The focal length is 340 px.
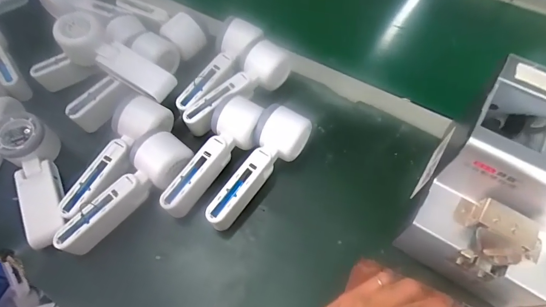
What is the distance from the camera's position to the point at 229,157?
42.2 centimetres

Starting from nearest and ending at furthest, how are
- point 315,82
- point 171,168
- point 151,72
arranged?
1. point 171,168
2. point 151,72
3. point 315,82

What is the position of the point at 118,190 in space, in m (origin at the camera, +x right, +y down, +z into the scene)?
(-0.166, 0.040, 0.364)

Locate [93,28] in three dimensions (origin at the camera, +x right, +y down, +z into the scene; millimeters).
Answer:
(-225, -157, 425)

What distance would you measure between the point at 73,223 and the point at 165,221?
0.093 meters

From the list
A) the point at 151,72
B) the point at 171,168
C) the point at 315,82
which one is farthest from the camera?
the point at 315,82

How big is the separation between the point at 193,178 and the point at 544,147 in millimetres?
333

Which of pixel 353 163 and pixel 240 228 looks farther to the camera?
pixel 353 163

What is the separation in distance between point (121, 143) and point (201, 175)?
10.2 cm

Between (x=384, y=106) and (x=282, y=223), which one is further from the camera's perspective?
(x=384, y=106)

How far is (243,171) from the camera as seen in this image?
14.95 inches

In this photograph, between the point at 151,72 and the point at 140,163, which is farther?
the point at 151,72

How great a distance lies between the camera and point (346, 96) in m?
0.470

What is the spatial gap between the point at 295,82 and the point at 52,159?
1.056ft

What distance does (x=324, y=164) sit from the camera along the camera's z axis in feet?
1.419

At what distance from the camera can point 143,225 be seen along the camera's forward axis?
0.396 m

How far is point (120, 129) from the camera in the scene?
0.405m

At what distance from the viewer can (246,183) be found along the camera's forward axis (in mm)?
372

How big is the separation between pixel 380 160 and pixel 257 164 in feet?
0.529

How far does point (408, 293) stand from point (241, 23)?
15.23 inches

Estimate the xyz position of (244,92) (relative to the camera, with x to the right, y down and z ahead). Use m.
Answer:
(-0.038, -0.079, 0.443)

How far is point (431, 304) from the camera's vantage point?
27.0 cm

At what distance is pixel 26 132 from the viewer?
38.9 centimetres
